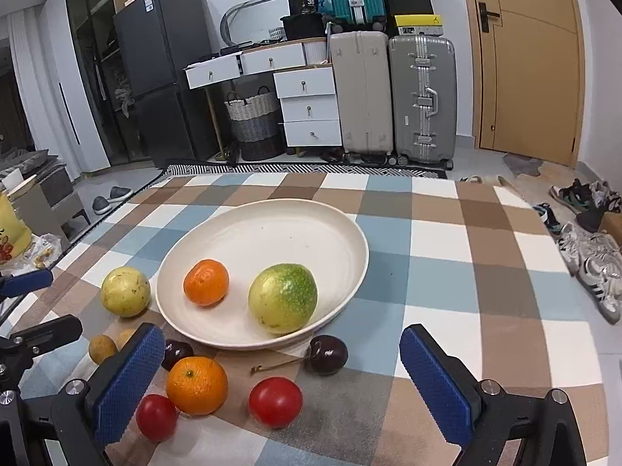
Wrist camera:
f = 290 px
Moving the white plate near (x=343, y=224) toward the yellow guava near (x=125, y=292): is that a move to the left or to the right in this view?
left

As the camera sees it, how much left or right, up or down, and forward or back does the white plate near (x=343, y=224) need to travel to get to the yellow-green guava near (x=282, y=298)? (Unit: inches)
left by 2.4; down by 2.3; back by 3.7

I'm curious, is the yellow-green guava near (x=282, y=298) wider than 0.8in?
Yes

